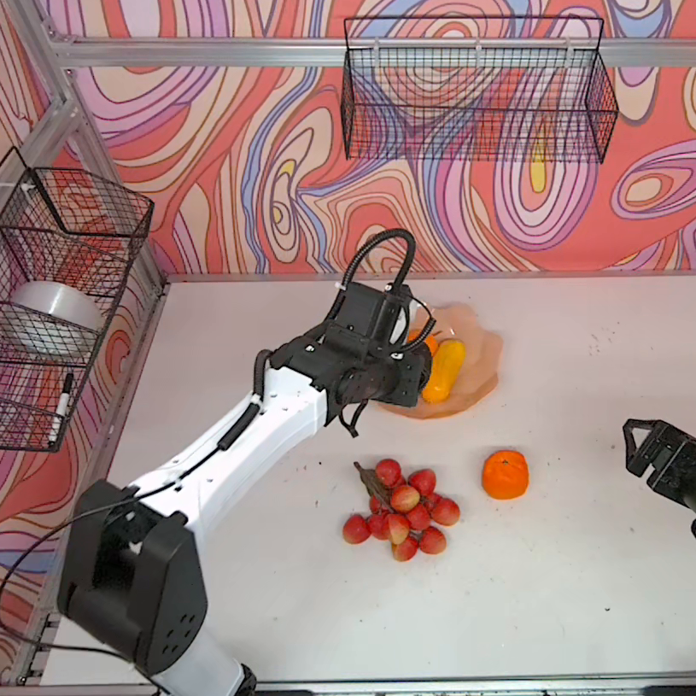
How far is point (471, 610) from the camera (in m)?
0.839
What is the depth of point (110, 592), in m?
0.454
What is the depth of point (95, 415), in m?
1.060
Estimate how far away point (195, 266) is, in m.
1.256
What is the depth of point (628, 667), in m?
0.804
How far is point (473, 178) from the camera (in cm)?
112.7
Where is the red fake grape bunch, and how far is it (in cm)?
(406, 511), 86.4 cm
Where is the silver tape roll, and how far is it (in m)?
(48, 308), 0.754 m
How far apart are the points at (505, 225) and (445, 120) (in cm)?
24.8
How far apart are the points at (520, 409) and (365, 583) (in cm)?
37.4
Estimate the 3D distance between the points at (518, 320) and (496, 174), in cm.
27.0
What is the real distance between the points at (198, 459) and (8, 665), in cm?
60.4
